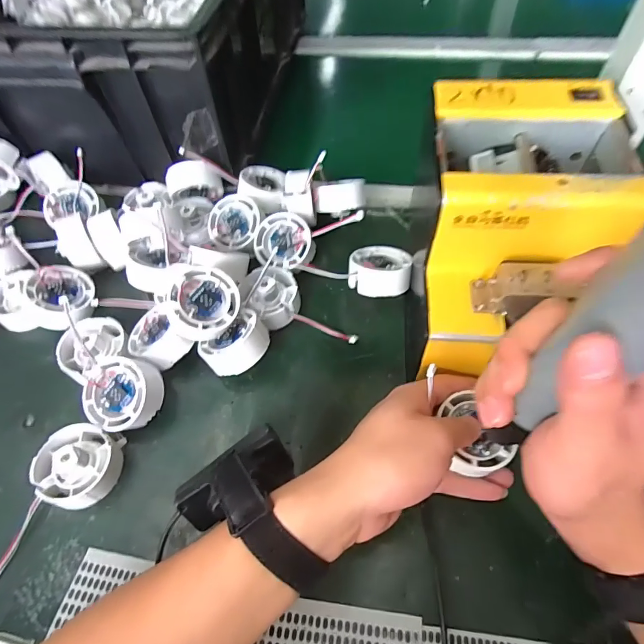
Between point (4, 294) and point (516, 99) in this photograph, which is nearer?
point (516, 99)

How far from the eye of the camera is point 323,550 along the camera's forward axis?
0.751ft

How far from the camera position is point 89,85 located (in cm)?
37.9

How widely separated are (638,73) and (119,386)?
0.44m

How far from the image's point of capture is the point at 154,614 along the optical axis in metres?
0.21

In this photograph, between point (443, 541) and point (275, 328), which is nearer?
point (443, 541)

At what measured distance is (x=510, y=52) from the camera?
629 millimetres

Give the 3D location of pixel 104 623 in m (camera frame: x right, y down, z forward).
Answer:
(-0.108, 0.150, 0.210)

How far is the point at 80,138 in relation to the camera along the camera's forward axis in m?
0.48

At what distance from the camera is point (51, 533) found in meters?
0.30

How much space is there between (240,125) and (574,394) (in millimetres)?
450

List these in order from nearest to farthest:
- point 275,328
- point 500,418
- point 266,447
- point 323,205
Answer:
point 500,418
point 266,447
point 275,328
point 323,205

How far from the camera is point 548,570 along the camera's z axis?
0.862ft

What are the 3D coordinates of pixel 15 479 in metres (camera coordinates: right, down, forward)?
(-0.234, 0.120, 0.322)

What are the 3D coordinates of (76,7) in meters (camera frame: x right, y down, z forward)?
(-0.314, -0.402, 0.541)

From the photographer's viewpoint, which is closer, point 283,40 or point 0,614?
point 0,614

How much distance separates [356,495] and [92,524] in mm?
204

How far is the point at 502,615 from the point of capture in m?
0.26

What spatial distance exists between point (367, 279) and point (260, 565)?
22.8 centimetres

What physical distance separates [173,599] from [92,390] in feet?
0.58

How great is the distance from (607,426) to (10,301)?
0.47 metres

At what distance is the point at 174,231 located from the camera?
1.273ft

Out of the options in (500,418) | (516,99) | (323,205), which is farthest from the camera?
(323,205)
